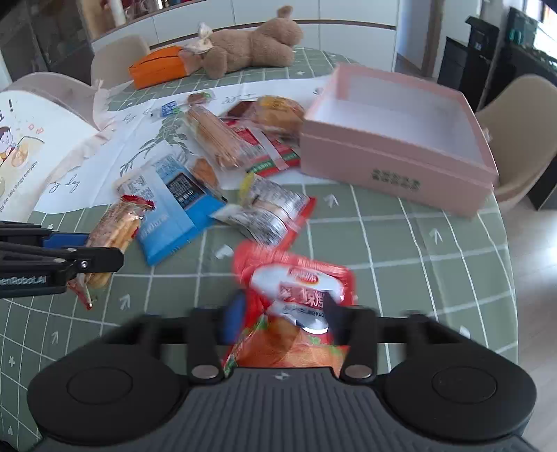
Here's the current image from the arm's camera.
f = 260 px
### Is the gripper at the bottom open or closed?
It looks open.

### From the camera, how far is the box @ (393, 163)? A rough figure will do. Don't use digits.
Nine inches.

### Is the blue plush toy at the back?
The plush toy is brown.

### The green table @ (418, 250) or the plush toy @ (251, 49), which one's closer?
The green table.

### quick check: the spot at (379, 214) or the spot at (376, 431) closer to cam?
The spot at (376, 431).

### I'd like to know how much farther the spot at (132, 303) is than the red pouch @ (296, 296) from where the camera is. A rough figure will do. Don't use digits.
Three inches.

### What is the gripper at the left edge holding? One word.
Packet

